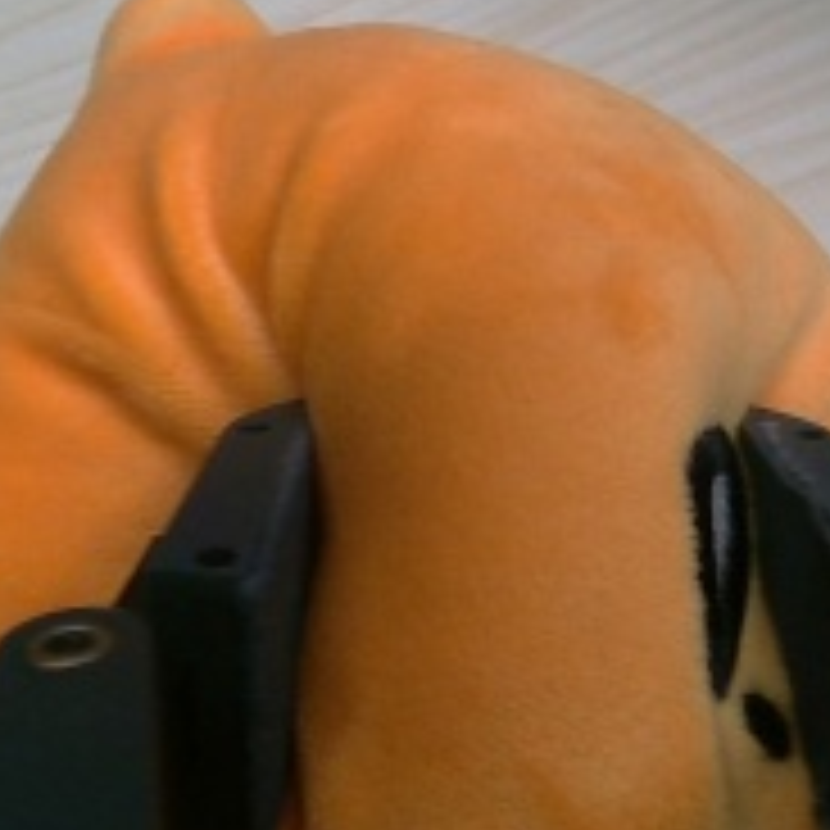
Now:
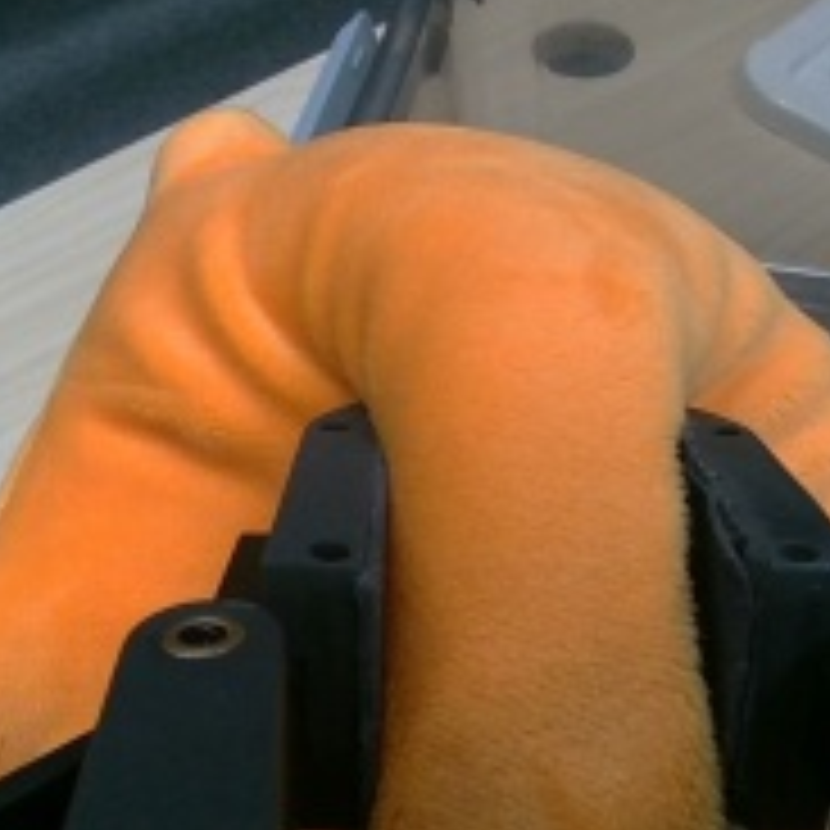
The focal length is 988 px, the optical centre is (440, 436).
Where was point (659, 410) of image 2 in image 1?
moved
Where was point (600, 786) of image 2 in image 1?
moved
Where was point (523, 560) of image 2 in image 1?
moved
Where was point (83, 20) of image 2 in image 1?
out of view
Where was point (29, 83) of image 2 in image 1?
out of view
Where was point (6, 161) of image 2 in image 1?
out of view
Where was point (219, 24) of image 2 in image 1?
out of view
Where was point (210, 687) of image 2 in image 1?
on the gripper
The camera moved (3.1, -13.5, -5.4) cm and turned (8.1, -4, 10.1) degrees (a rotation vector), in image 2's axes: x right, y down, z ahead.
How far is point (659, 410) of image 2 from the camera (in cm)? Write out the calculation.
Same point in image 1: it moved, so can't triangulate
Depth ≈ 9.6 cm
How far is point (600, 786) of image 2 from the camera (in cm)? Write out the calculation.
Same point in image 1: it moved, so can't triangulate
Depth ≈ 7.7 cm
